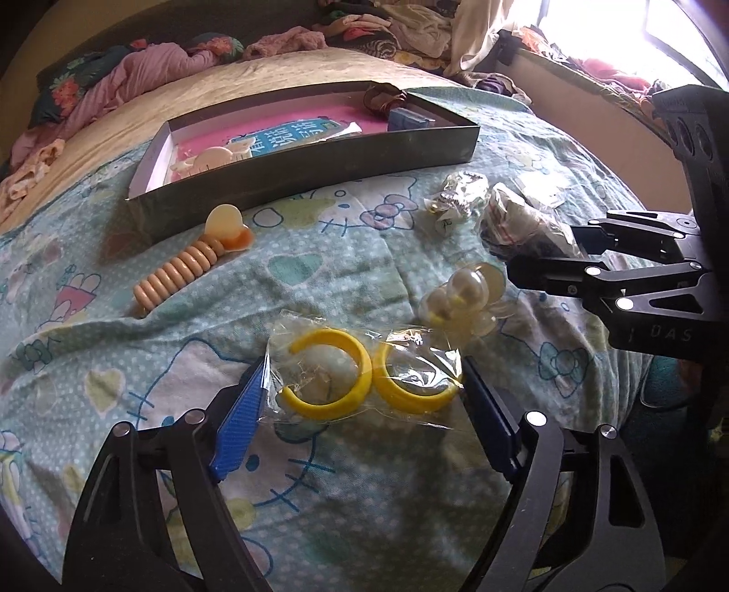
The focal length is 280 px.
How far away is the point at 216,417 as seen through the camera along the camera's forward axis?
2.77 inches

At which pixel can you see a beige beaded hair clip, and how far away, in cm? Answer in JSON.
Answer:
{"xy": [192, 260], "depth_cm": 13.0}

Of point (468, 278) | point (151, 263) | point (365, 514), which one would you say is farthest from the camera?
point (151, 263)

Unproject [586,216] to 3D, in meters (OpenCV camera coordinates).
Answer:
(0.222, -0.074, 0.207)

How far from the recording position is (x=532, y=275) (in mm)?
125

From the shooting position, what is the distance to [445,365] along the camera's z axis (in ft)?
0.37

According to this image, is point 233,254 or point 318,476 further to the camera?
point 233,254

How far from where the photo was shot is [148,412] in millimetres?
93

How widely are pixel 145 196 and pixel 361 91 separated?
1.132 feet

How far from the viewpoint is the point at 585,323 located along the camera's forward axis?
14.1cm

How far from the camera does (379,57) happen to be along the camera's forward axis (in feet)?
3.81

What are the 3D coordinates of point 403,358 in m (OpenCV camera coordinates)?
(0.016, 0.028, 0.113)

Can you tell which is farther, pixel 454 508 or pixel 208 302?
pixel 208 302

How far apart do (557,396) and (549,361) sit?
0.02 meters

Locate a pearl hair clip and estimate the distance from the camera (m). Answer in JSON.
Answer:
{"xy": [460, 298], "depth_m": 0.117}

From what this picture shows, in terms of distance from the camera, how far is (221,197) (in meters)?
0.16

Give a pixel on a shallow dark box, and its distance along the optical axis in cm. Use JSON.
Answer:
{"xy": [315, 157], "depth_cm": 17.4}

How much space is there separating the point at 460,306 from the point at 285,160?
14.0 cm

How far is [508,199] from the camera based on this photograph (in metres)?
0.13

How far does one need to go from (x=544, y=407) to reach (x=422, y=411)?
7.3 centimetres
